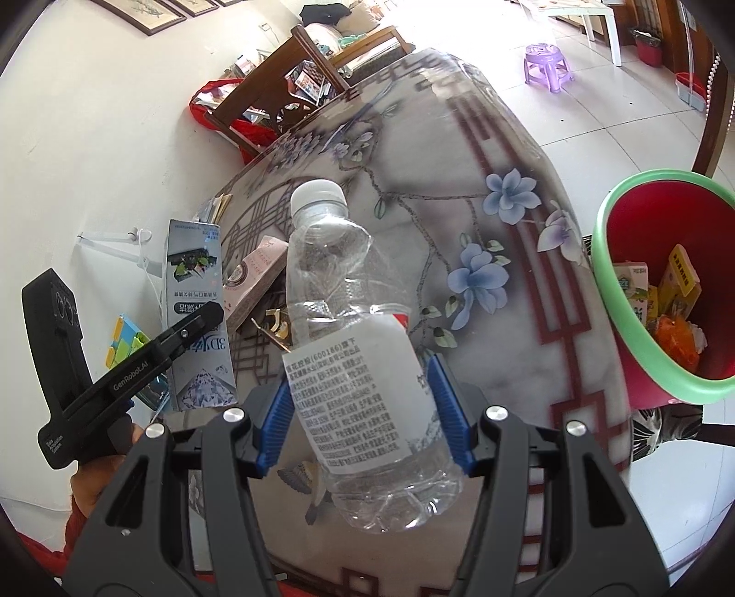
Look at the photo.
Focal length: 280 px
The camera's distance to the point at (346,380) comes out to 97 millimeters.
The distance between the lens and the point at (191,118) is 878 millimeters.
Between the point at (563,375) and the point at (401,488), the one closer to the camera is the point at (401,488).
A string stretched from the point at (347,285) to the point at (166,168) would measure 1059 millimeters.
